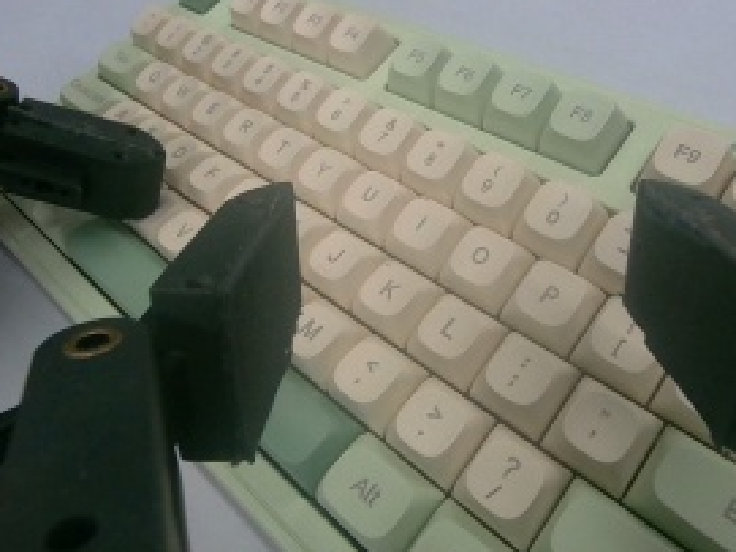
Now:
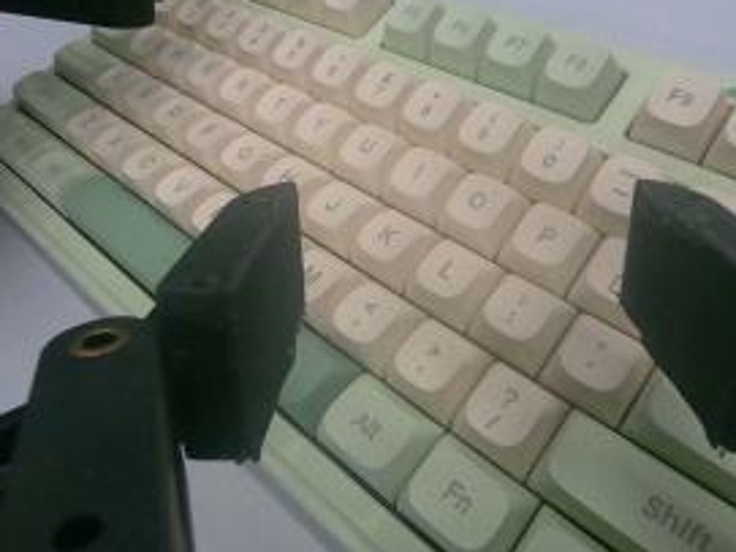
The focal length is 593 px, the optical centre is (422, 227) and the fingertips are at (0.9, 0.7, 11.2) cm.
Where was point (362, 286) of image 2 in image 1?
[364, 342]
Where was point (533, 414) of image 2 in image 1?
[535, 485]
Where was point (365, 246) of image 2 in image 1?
[367, 301]
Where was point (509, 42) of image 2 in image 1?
[514, 90]
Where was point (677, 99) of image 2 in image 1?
[683, 156]
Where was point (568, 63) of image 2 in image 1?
[574, 115]
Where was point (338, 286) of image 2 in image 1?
[339, 342]
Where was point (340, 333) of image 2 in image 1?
[341, 391]
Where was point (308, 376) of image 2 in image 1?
[308, 434]
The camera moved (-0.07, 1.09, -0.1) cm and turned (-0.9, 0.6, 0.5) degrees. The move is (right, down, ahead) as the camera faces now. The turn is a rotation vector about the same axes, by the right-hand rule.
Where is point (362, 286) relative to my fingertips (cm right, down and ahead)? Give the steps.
Same point in image 1: (364, 342)
Lens distortion: small
With the camera's turn undone = (364, 342) rotated by (0.9, -0.6, -0.5) degrees = (359, 333)
Disparity in y = 333 - 286 = 47 px
Pixels from centre = 333 - 227 = 106 px
Depth = (focal length · move down - pixels from centre · move ahead) / disparity = (593 · 1.09 - 106 · (-0.1)) / 47 = (646.37 - (-10.6)) / 47 = 656.97 / 47 = 14.0 cm
Right of the camera = (x - centre x) · depth / focal length = (362 - 422) · 14.0 / 593 = -1.4 cm
Down from the camera = (y - centre y) · depth / focal length = (286 - 227) · 14.0 / 593 = 1.4 cm
Offset = (right, down, depth) - fingertips = (-1.4, 1.4, 14.0) - (0.9, 0.7, 11.2) = (-2.3, 0.7, 2.8) cm
Between the fingers? no
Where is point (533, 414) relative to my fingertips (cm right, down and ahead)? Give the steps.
Same point in image 1: (535, 485)
Lens distortion: small
With the camera's turn undone = (535, 485) rotated by (0.9, -0.6, -0.5) degrees = (530, 473)
Disparity in y = 473 - 414 = 59 px
Pixels from centre = 473 - 227 = 246 px
Depth = (focal length · move down - pixels from centre · move ahead) / disparity = (593 · 1.09 - 246 · (-0.1)) / 59 = (646.37 - (-24.6)) / 59 = 670.97 / 59 = 11.4 cm
Right of the camera = (x - centre x) · depth / focal length = (533 - 422) · 11.4 / 593 = 2.1 cm
Down from the camera = (y - centre y) · depth / focal length = (414 - 227) · 11.4 / 593 = 3.6 cm
Offset = (right, down, depth) - fingertips = (2.1, 3.6, 11.4) - (0.9, 0.7, 11.2) = (1.2, 2.9, 0.2) cm
Between the fingers? no
